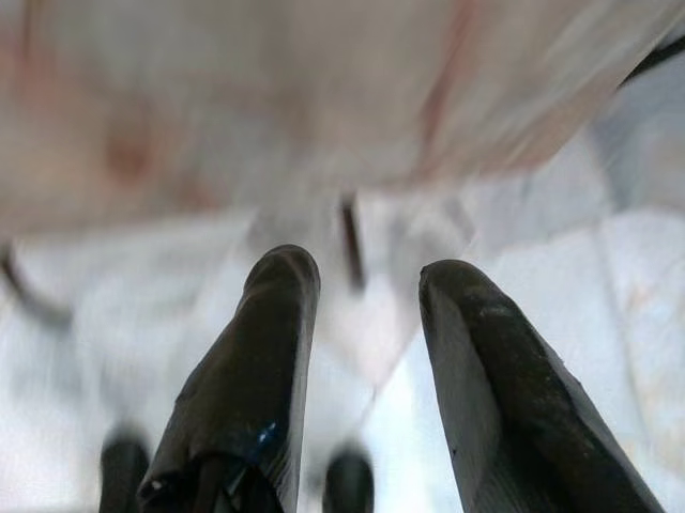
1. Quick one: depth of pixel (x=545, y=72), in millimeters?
306 mm
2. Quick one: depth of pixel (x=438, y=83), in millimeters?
297 mm
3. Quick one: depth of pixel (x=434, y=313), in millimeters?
88 mm
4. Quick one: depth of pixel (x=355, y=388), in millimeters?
651 mm
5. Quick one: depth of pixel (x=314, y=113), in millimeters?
309 mm
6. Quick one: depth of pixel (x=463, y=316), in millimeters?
72 mm
